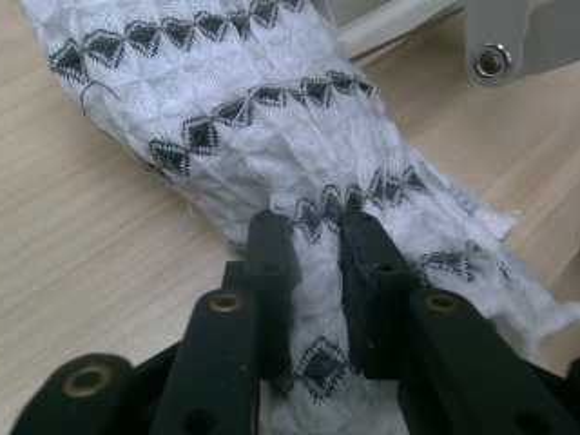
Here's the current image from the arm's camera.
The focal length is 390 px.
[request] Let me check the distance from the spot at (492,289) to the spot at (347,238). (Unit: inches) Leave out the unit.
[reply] 1.3
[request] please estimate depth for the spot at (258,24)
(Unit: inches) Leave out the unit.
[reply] 3.8
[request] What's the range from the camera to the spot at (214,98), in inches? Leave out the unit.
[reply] 3.5
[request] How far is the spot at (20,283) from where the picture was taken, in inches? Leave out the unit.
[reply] 4.2
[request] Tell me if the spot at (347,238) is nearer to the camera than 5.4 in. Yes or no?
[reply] Yes
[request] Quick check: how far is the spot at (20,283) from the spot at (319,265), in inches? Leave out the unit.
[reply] 3.4
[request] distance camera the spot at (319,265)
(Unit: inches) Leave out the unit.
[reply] 3.4
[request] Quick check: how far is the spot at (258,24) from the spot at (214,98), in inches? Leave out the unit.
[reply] 1.0
